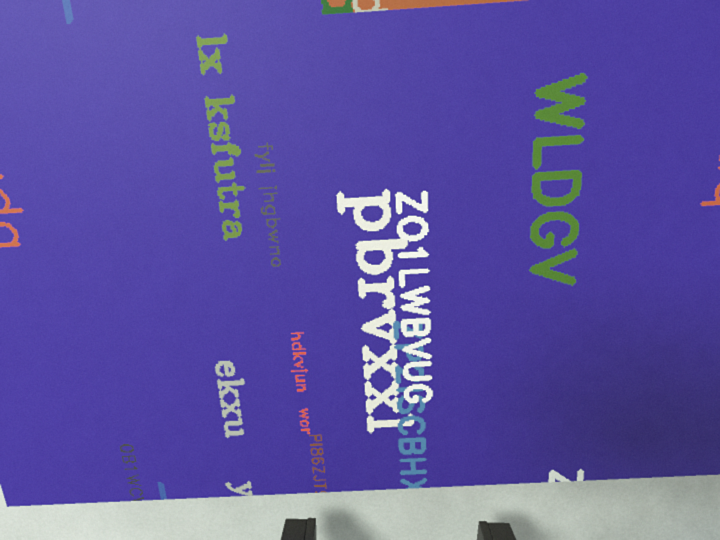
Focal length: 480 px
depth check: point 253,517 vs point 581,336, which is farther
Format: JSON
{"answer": "point 253,517"}
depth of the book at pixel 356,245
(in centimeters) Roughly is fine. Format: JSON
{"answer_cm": 10}
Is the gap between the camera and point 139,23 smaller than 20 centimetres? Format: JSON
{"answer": true}
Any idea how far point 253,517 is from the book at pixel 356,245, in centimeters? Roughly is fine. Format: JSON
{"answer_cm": 8}
